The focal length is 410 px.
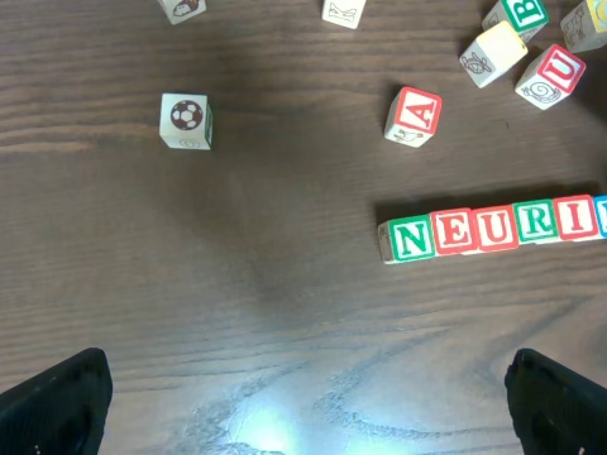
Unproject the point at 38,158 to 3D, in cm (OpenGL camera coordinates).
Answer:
(-19.1, 5.0, -29.5)

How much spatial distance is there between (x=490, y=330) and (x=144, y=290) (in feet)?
0.828

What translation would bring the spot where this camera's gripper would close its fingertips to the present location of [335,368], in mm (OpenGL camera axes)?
(23, -66, -196)

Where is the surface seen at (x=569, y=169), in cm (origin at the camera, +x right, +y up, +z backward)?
(21.1, 4.6, -32.2)

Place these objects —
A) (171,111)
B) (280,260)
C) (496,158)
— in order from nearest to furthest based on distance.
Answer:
(171,111)
(280,260)
(496,158)

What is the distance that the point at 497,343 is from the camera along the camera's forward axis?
11.89 inches

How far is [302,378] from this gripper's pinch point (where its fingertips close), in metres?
0.207

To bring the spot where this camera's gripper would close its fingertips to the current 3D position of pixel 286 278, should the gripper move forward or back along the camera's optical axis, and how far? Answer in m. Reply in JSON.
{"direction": "forward", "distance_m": 0.201}

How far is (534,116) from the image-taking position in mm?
325

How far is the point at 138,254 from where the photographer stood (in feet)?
0.956

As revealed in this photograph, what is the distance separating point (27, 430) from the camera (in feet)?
0.238

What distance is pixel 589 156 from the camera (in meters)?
0.325

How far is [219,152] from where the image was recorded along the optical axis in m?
0.304

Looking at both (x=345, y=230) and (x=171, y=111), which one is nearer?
(x=171, y=111)

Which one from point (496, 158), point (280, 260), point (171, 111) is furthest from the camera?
point (496, 158)

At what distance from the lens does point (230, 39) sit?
1.034 ft

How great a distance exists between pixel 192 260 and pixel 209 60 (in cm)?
15.3

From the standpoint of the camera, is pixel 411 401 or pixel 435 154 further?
pixel 435 154

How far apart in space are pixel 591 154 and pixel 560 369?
31.7 centimetres

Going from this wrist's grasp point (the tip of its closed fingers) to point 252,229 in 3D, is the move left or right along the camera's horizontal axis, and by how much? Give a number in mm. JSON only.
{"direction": "left", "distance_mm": 37}

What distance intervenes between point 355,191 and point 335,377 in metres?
0.135

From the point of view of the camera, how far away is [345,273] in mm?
300

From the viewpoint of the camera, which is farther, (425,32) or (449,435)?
(425,32)

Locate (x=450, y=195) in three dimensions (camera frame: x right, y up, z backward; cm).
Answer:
(11.2, 2.5, -31.3)

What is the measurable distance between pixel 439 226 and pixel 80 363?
23.5 centimetres

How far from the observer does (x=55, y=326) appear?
0.925ft

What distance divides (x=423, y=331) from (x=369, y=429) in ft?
0.257
